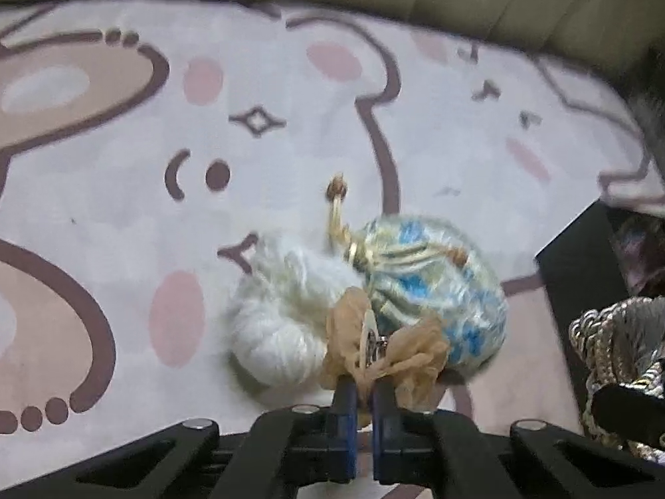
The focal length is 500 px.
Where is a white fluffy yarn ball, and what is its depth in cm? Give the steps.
Position in the image: (276, 319)
Opposite edges: (256, 380), (314, 252)
Size in the image = √((314 − 256)² + (380 − 252)²) = 141 px
Physical size ≈ 6.3 cm
Distance from the camera = focal length × physical size ÷ size in the image = 500 × 6.3 ÷ 141 = 22.3 cm
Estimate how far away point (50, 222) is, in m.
0.231
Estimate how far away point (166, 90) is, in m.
0.296
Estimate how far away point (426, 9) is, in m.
0.421
